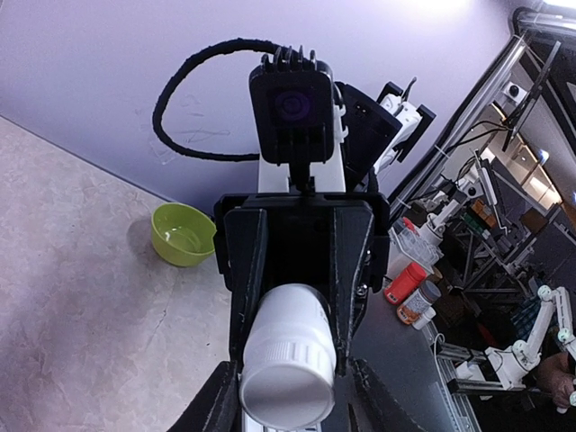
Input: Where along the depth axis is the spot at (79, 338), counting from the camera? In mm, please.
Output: 278 mm
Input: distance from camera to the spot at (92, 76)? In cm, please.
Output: 50 cm
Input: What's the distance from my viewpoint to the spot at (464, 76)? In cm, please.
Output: 56 cm
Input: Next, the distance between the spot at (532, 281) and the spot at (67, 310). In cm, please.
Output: 342 cm
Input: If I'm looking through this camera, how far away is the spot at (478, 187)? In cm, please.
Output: 74 cm
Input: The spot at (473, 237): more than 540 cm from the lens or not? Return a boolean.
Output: False
